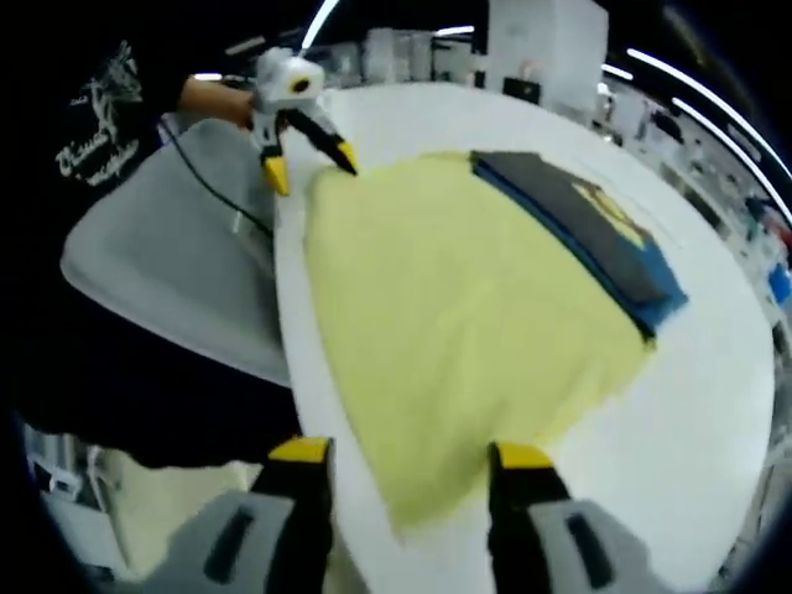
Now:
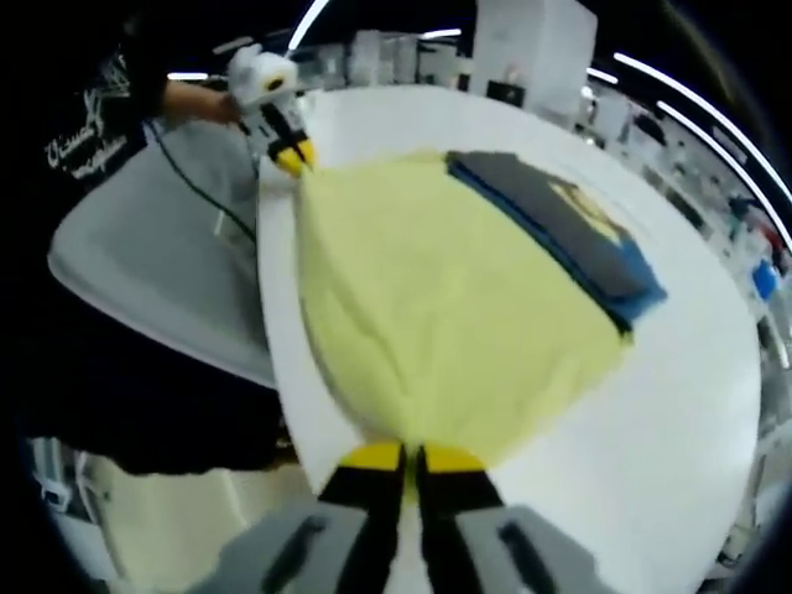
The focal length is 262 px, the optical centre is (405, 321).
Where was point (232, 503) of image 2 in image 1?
hidden
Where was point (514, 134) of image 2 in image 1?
[535, 133]
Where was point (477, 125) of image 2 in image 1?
[497, 124]
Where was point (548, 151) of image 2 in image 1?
[570, 151]
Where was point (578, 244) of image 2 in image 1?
[603, 248]
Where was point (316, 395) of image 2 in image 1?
[334, 404]
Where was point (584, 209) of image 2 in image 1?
[609, 212]
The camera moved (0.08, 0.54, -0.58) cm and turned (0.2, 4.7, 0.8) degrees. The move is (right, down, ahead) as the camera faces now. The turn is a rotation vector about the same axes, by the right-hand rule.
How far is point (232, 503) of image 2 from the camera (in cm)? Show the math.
In image 1: hidden, so can't triangulate
Depth ~ 70.5 cm
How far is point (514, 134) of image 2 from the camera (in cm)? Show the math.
In image 1: (535, 133)
Lens distortion: too large to triangulate
Depth ~ 50.4 cm
